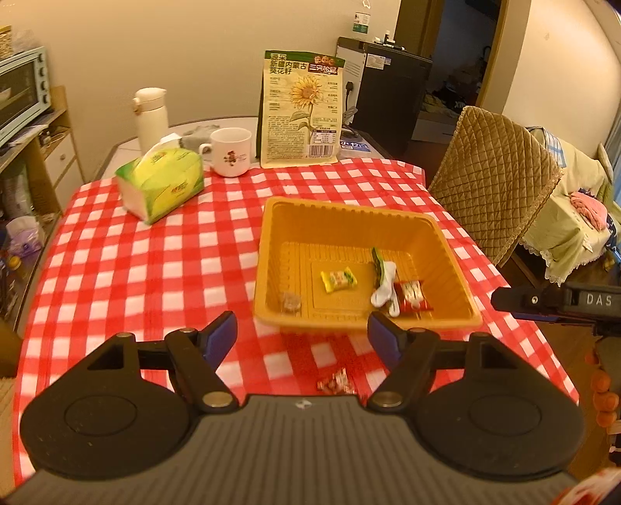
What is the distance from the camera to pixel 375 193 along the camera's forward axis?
1.939ft

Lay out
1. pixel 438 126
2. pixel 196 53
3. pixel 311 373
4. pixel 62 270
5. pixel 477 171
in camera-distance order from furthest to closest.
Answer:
pixel 438 126, pixel 196 53, pixel 477 171, pixel 62 270, pixel 311 373

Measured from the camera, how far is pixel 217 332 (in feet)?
0.372

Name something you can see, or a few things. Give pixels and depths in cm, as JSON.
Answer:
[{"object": "dark doorway", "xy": [461, 50], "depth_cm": 293.3}, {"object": "loose red candy", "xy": [337, 382], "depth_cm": 28.0}, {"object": "orange tray", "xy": [271, 233], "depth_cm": 37.1}, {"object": "checked cloth", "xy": [136, 264], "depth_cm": 37.4}]

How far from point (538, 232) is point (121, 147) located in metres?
2.230

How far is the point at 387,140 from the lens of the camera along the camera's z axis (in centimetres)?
109.5

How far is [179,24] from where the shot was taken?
823 mm

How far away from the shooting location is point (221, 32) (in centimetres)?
90.2

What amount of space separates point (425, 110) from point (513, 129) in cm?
256.1

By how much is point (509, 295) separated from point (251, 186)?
480mm

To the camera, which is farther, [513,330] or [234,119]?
[234,119]

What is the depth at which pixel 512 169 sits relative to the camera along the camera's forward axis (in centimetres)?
71.9

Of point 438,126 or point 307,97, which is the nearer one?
point 307,97

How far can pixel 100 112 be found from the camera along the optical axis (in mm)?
948

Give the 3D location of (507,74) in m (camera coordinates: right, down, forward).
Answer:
(1.377, -1.154, 1.328)

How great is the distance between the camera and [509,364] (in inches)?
2.59

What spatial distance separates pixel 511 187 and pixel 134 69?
147.3cm

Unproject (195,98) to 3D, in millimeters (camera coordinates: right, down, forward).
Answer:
(-464, -632, 1069)
